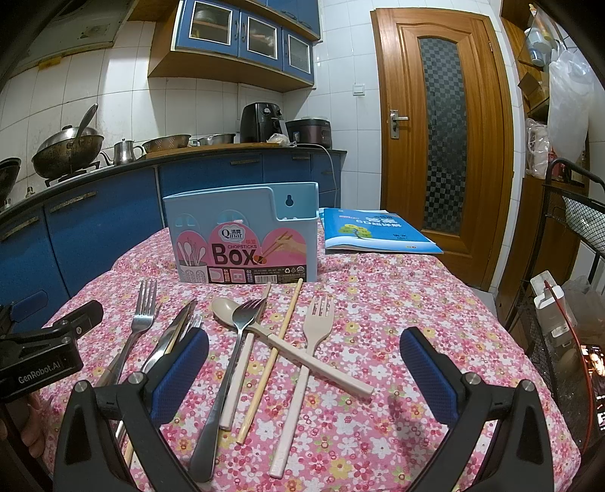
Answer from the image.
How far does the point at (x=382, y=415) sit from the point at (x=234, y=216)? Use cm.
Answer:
Around 22.8 cm.
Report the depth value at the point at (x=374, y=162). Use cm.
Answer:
Around 138.3 cm.
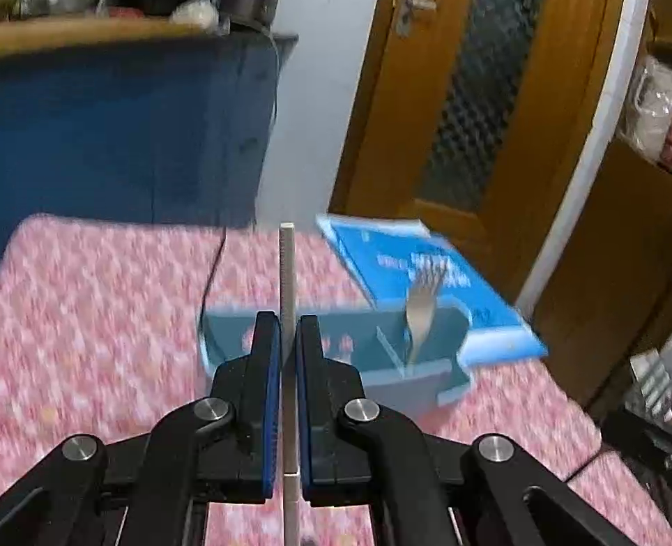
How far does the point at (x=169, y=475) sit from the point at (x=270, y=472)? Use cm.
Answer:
Around 1.9 cm.
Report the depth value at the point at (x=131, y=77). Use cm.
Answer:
Around 64.2 cm.
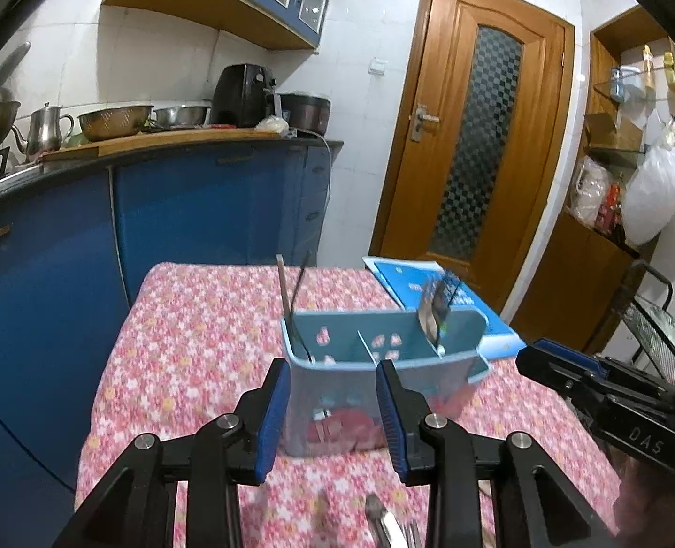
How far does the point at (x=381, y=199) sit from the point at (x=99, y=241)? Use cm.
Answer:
Around 132.4 cm.
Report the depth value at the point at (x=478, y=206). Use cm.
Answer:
Around 131.7 cm.
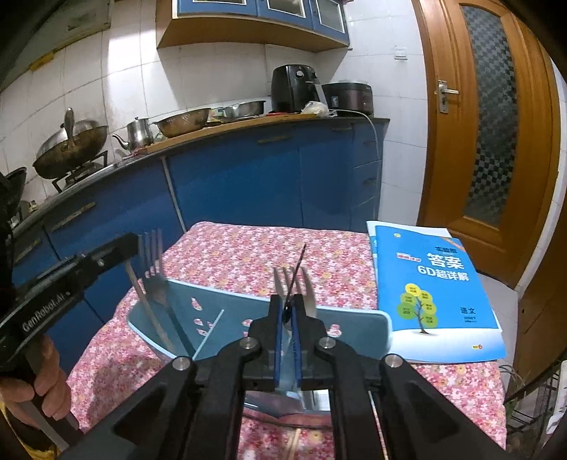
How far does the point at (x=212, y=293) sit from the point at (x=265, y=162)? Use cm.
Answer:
Around 60.3 cm.
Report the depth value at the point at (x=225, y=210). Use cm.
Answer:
Around 65.1 cm.
